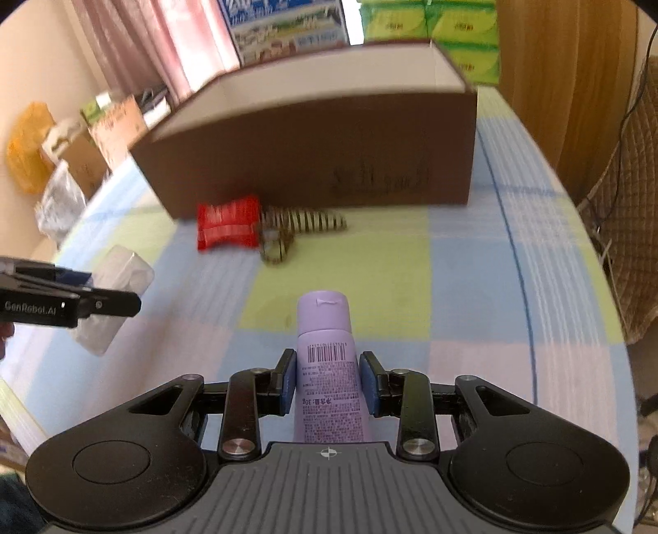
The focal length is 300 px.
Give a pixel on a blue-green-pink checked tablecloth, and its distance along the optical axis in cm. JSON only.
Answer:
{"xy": [472, 287], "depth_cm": 22.2}

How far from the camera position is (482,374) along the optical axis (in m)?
0.181

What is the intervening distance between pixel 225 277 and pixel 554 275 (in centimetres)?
29.7

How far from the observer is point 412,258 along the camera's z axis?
9.85 inches

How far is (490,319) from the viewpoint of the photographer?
0.203 meters

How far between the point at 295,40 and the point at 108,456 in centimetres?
65.0

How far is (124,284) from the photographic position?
19.7 cm

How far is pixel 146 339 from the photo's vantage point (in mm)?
256

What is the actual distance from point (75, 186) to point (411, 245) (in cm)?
134.0

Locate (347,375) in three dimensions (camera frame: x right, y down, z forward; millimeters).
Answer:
(7, 36, 121)

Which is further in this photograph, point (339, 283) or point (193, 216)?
point (193, 216)

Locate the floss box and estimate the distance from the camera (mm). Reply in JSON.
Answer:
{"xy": [125, 271], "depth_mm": 199}

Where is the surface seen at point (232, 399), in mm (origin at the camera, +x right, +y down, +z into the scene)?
(-26, 31, 76)

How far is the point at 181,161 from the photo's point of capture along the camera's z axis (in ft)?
0.879

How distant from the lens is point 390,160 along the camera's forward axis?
24.2cm

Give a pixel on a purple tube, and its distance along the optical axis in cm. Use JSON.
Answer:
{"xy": [326, 362], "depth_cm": 12.3}

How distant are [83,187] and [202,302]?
4.275 ft

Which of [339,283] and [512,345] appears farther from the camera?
[339,283]

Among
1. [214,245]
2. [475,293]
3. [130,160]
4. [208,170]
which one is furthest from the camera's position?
[130,160]

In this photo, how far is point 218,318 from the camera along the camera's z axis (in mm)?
255
